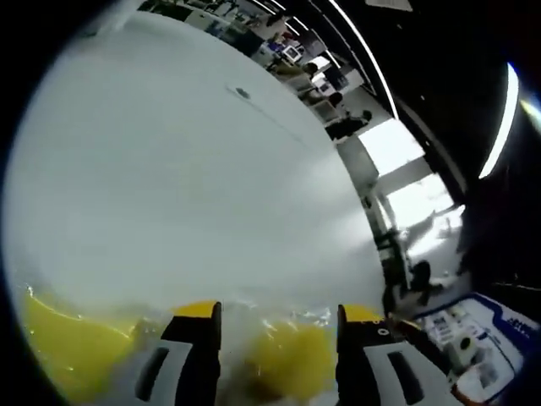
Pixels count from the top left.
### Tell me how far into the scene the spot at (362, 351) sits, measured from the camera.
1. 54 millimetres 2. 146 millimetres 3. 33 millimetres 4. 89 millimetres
1. 54 millimetres

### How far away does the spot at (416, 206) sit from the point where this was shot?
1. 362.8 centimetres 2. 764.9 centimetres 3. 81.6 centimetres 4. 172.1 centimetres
1. 362.8 centimetres

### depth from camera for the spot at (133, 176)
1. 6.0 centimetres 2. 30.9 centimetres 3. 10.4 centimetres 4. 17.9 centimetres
3. 10.4 centimetres

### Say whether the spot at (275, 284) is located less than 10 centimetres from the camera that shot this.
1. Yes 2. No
2. No

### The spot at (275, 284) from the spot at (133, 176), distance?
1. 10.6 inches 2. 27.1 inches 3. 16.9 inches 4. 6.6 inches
4. 6.6 inches

